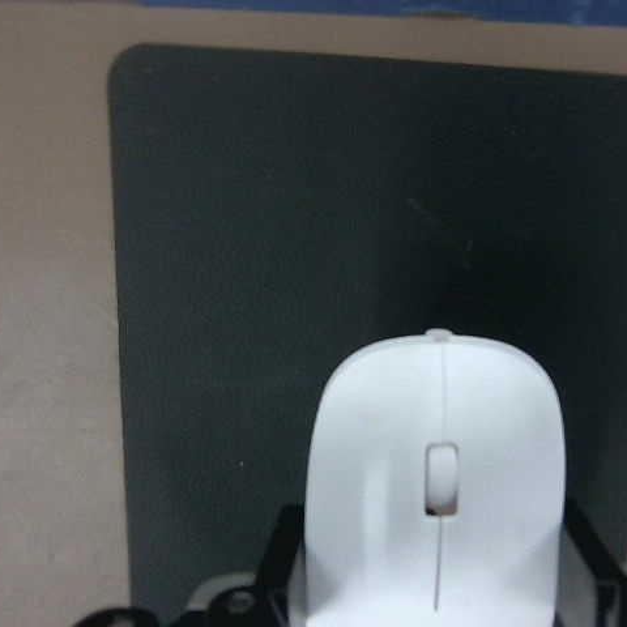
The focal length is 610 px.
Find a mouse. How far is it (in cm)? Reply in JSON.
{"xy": [435, 476], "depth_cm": 13.0}
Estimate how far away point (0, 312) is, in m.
0.171
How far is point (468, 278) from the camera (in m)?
0.178
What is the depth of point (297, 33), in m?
0.161
